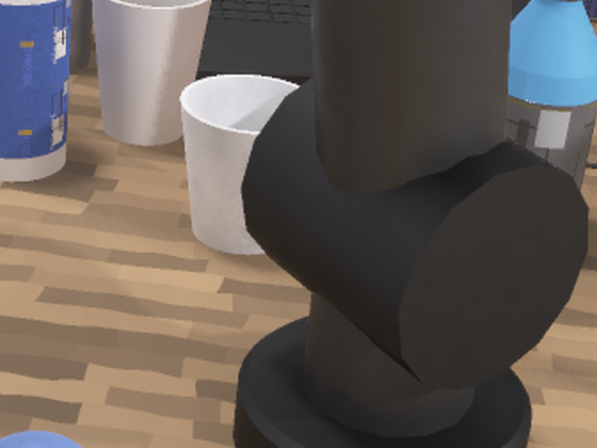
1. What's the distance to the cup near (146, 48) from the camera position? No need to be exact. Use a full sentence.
The distance between the camera and the cup near (146, 48) comes out to 89 centimetres.
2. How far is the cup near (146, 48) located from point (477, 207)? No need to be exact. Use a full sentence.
Between the cup near (146, 48) and point (477, 207), the distance is 38 centimetres.
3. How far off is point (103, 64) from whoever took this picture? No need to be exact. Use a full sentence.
Point (103, 64) lies at roughly 91 centimetres from the camera.
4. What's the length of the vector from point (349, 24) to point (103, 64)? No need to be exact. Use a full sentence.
As the crow flies, point (349, 24) to point (103, 64) is 40 centimetres.
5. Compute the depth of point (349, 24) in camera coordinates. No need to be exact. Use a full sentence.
The range from the camera to point (349, 24) is 54 centimetres.
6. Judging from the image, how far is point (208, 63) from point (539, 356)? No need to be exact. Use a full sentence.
distance from point (208, 63) to point (539, 356) is roughly 38 centimetres
